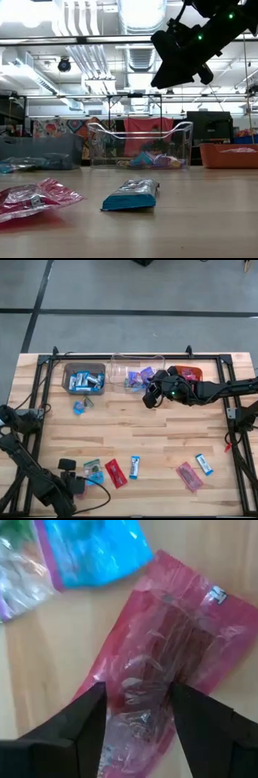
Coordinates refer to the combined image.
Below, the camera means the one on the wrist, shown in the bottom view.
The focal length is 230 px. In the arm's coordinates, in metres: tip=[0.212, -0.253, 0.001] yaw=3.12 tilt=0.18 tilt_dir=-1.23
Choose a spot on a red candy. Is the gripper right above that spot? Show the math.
Red candy: at (174, 656)
Spot straight below the gripper: (140, 691)
Error right in the image ≈ 0.016 m
Error up in the image ≈ 0.017 m
Image right, in the arm's axes = (cos(yaw), sin(yaw)) = (cos(3.12), sin(3.12)) = (-1.000, 0.022)
Image up, in the arm's axes = (-sin(yaw), cos(yaw)) = (-0.022, -1.000)
Move = error right × image right + error up × image up = 0.016 × (-1.000, 0.022) + 0.017 × (-0.022, -1.000) = (-0.016, -0.017) m
New position = tip + move = (0.212, -0.253) + (-0.016, -0.017) = (0.196, -0.270) m
Distance to move = √((-0.016)² + (-0.017)²) = 0.023 m
Lined up (within 0.02 m)? 0.023 ≥ 0.02, so no
